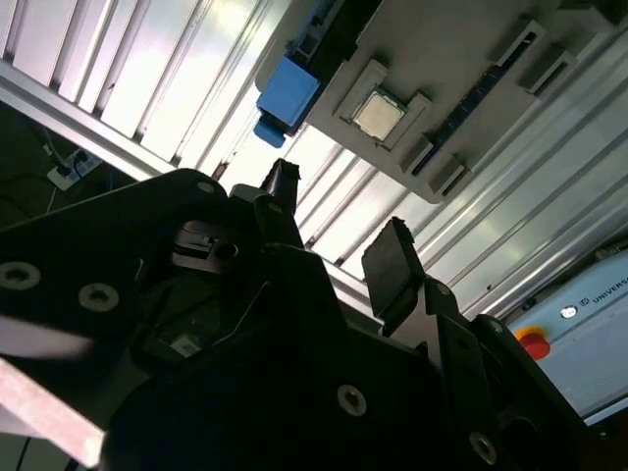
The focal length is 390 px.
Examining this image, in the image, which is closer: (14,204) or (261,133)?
(261,133)

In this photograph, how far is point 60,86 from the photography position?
0.346 meters

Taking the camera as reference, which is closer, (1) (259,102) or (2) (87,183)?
(1) (259,102)

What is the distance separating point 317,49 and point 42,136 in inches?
54.63

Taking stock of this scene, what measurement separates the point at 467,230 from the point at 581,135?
0.431ft

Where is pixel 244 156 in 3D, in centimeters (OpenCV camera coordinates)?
(-6.5, -7.4, 37.5)

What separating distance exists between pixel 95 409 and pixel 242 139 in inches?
13.03

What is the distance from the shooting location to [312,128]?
0.357 metres

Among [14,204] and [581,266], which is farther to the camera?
[14,204]

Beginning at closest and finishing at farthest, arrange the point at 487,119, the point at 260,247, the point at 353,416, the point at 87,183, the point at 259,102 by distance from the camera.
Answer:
the point at 353,416
the point at 260,247
the point at 259,102
the point at 487,119
the point at 87,183

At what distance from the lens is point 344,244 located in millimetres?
423

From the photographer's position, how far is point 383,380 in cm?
8.0

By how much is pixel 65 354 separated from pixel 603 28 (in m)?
0.380

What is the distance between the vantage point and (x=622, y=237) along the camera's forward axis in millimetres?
402

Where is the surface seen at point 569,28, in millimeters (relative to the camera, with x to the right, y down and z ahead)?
(200, -159, 299)

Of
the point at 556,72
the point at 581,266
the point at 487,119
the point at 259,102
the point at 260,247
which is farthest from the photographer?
the point at 581,266

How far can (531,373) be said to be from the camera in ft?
0.327

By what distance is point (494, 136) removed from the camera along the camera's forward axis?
0.348 metres

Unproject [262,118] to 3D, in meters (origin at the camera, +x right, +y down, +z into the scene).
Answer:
(-0.025, -0.058, 0.195)

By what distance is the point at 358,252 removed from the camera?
42.7 cm

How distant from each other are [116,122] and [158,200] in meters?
0.320

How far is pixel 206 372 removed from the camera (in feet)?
0.215

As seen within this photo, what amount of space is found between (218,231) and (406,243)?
0.229 feet
